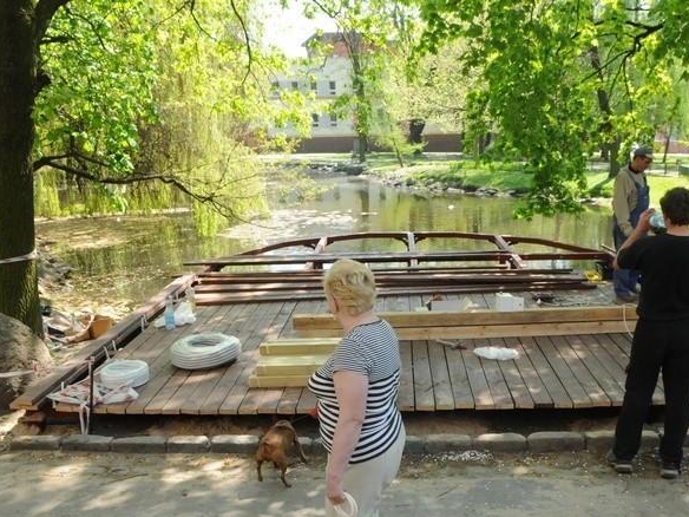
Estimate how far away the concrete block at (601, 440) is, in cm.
525.8
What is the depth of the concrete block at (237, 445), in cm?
535.2
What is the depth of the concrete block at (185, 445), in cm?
535.9
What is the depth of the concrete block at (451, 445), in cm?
527.3
